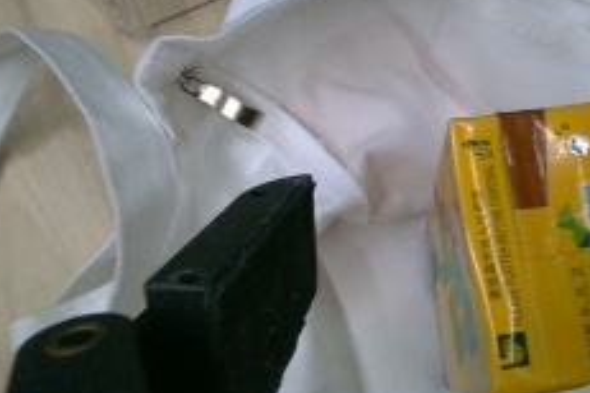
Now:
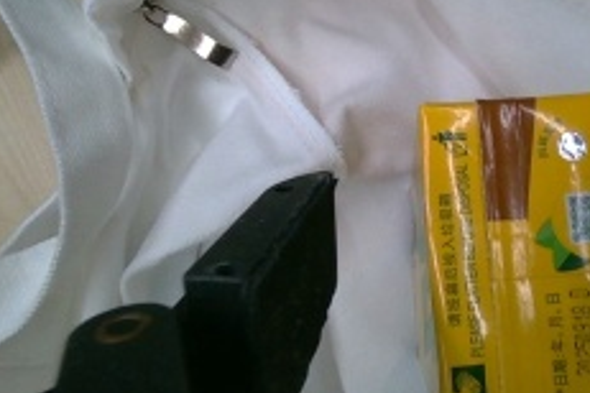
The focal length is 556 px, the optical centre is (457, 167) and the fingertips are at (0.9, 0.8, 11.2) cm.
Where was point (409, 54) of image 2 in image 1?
[418, 105]
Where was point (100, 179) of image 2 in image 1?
[149, 227]
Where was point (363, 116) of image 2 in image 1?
[382, 159]
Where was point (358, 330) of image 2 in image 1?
[386, 368]
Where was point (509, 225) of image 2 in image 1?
[533, 212]
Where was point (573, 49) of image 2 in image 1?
[565, 89]
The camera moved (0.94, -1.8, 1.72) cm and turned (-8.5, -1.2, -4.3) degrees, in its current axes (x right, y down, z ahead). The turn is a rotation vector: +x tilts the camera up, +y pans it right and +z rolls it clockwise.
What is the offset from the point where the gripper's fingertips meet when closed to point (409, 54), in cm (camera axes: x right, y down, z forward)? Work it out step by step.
Match in image 1: (418, 105)
Lens distortion: small
With the camera's turn undone = (418, 105) rotated by (8.5, 1.2, 4.3) degrees = (437, 17)
Shift in y = 17 - 54 = -37 px
Pixels from centre = 17 - 167 = -150 px
Depth = (focal length × move down - pixels from centre × move ahead) / shift = (556 × (-1.8) - (-150) × 1.72) / (-37) = (-1000.8 - (-258)) / (-37) = -742.8 / (-37) = 20.1 cm
Right of the camera = (x - centre x) × depth / focal length = (409 - 457) × 20.1 / 556 = -1.7 cm
Down from the camera = (y - centre y) × depth / focal length = (54 - 167) × 20.1 / 556 = -4.1 cm
From the fingertips = (right, down, depth) - fingertips = (-1.7, -4.1, 20.1) - (0.9, 0.8, 11.2) = (-2.6, -4.9, 8.9) cm
Between the fingers? no
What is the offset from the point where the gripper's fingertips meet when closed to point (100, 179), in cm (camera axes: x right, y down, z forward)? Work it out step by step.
Match in image 1: (149, 227)
Lens distortion: small
With the camera's turn undone = (149, 227) rotated by (8.5, 1.2, 4.3) degrees = (164, 122)
Shift in x = 164 - 100 = 64 px
Pixels from centre = 164 - 457 = -293 px
Depth = (focal length × move right - pixels from centre × move ahead) / shift = (556 × 0.94 - (-293) × 1.72) / 64 = (522.64 - (-503.96)) / 64 = 1026.6 / 64 = 16.0 cm
Right of the camera = (x - centre x) × depth / focal length = (100 - 457) × 16.0 / 556 = -10.3 cm
Down from the camera = (y - centre y) × depth / focal length = (179 - 167) × 16.0 / 556 = 0.3 cm
From the fingertips = (right, down, depth) - fingertips = (-10.3, 0.3, 16.0) - (0.9, 0.8, 11.2) = (-11.2, -0.5, 4.8) cm
Between the fingers? no
